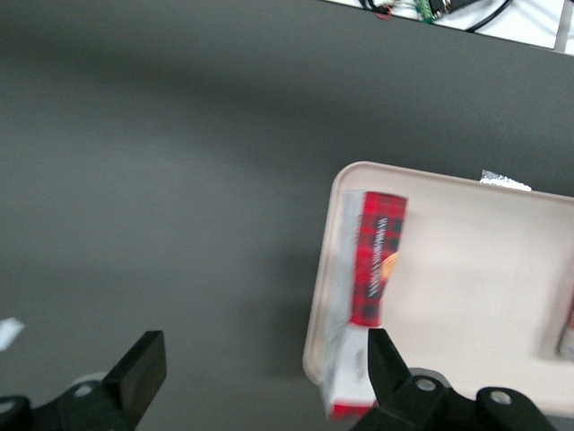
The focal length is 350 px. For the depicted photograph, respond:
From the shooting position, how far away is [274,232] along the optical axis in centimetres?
40.9

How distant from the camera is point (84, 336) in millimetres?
400

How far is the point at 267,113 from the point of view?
15.72 inches

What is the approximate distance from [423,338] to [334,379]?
0.168 metres

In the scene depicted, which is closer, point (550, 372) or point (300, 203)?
point (300, 203)

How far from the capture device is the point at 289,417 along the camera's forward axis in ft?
1.396

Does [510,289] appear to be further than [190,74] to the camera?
Yes

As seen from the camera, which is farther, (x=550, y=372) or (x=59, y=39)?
(x=550, y=372)

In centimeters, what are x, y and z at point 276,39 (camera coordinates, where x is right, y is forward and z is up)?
(-1.5, 39.5, 20.7)

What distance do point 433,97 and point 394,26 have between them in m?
0.094

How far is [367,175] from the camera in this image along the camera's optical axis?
0.409 meters

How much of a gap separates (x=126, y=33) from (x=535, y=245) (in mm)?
546

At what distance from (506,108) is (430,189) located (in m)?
0.137

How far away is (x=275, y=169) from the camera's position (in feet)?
1.326

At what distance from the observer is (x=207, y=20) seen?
38.8 cm

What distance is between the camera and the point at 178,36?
1.269 ft

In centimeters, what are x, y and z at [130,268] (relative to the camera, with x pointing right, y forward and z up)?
(-18.3, 39.9, -5.5)

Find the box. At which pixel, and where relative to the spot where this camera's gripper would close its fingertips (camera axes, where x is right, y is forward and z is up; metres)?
(368, 296), offset (0.081, 0.140, -0.014)

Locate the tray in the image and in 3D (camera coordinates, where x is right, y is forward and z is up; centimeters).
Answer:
(466, 269), at (21.9, 42.7, -6.1)
